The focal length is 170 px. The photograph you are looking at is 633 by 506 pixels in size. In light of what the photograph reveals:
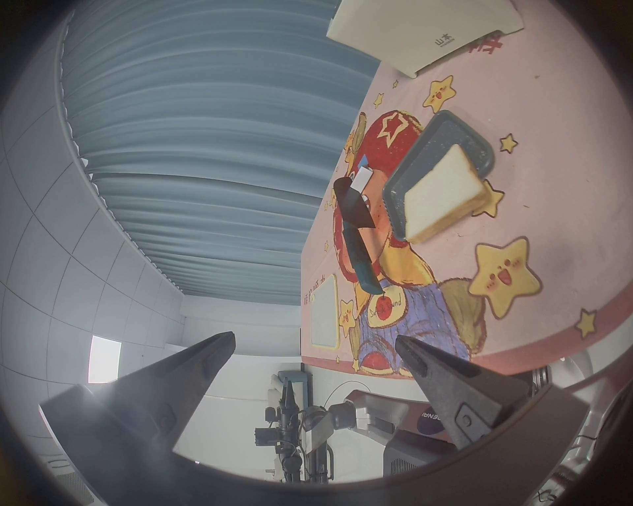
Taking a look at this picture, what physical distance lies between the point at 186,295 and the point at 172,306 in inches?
19.29

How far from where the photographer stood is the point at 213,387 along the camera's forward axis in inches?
106.26

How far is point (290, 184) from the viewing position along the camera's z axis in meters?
1.130

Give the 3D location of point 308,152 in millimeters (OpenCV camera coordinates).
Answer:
(-49, -632, 984)

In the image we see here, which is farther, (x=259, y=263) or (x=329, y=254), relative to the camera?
(x=259, y=263)

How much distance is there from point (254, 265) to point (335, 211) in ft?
6.153

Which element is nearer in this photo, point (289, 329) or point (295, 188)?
point (295, 188)

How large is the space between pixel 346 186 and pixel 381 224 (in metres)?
0.125

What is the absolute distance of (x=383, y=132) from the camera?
281mm

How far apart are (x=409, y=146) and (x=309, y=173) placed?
98.7 cm

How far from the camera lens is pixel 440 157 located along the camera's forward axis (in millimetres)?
158

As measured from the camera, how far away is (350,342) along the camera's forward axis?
325 mm

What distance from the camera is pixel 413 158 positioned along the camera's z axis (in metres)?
0.201

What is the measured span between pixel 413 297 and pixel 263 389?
420.4 cm

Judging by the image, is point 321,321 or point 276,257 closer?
point 321,321

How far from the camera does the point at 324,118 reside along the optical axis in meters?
0.784

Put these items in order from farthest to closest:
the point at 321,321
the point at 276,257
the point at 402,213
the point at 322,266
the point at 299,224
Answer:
1. the point at 276,257
2. the point at 299,224
3. the point at 322,266
4. the point at 321,321
5. the point at 402,213

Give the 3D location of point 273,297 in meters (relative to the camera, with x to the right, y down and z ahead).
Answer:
(-0.862, 0.896, 3.312)

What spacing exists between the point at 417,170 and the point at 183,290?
4285 mm

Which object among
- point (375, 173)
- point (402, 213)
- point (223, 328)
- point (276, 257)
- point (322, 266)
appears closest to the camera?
point (402, 213)

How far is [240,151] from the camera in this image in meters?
0.913

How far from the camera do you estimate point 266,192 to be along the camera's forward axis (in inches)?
46.46

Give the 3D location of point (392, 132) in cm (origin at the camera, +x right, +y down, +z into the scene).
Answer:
(13.8, -21.7, 25.6)
